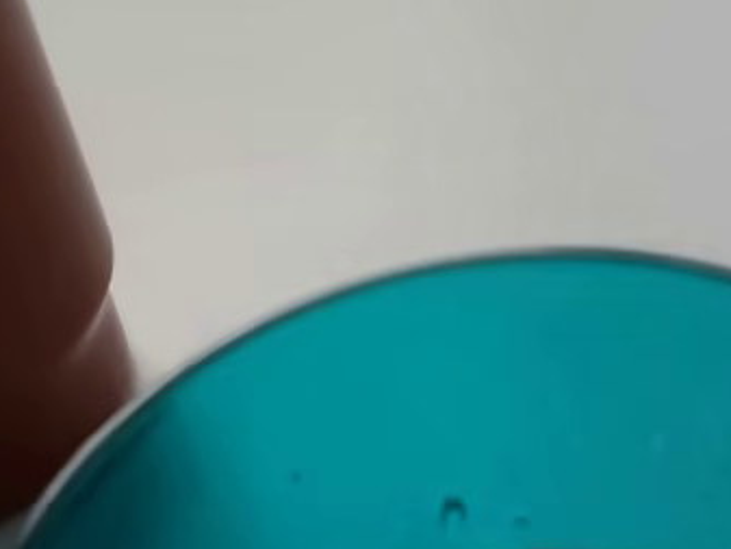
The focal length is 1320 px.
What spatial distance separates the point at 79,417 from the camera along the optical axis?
0.720ft

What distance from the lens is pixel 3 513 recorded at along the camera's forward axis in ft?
0.704

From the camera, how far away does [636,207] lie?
0.232 m

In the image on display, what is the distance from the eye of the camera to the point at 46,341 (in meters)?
0.207

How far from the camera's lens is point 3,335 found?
199mm

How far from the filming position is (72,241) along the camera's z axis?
212mm

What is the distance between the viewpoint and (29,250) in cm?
20.0
